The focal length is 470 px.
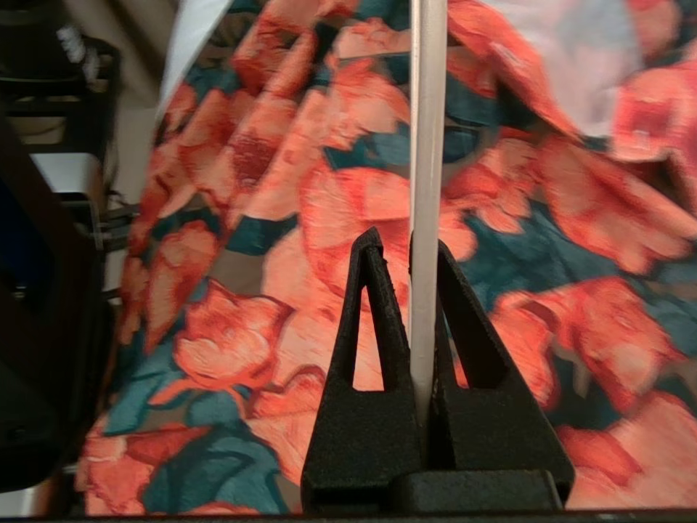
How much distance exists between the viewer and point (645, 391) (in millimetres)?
229

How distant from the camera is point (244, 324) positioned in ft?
1.004

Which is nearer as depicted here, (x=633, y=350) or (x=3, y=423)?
(x=633, y=350)

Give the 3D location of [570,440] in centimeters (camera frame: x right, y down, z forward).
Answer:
(11.0, 8.9, 22.5)

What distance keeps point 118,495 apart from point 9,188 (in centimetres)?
20.9

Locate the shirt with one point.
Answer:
[589,255]

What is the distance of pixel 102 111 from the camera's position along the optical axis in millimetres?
538

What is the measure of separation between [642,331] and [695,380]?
3.3 cm

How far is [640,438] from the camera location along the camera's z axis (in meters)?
0.218

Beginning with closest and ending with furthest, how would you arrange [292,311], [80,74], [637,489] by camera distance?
1. [637,489]
2. [292,311]
3. [80,74]

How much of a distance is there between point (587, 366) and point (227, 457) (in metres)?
0.209

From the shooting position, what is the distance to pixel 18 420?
1.103 feet

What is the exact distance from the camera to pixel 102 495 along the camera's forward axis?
29.6cm

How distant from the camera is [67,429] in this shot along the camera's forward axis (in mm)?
355

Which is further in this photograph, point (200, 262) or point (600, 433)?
point (200, 262)

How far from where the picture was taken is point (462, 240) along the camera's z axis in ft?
0.931

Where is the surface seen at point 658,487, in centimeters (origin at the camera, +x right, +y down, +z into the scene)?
(14.2, 10.3, 20.5)

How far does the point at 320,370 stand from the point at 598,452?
153mm
